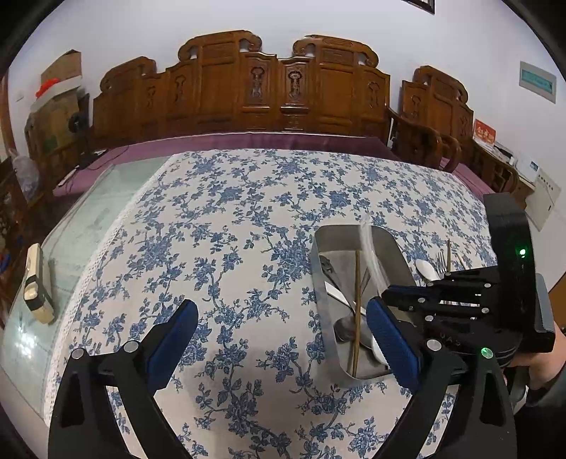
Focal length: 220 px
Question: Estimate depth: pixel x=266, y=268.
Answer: 0.307 metres

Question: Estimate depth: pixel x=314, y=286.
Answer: 0.284 metres

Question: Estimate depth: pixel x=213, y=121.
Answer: 1.112 metres

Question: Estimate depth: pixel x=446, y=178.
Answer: 0.618 metres

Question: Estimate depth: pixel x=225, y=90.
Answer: 1.022 metres

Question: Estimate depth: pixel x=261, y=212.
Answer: 0.405 metres

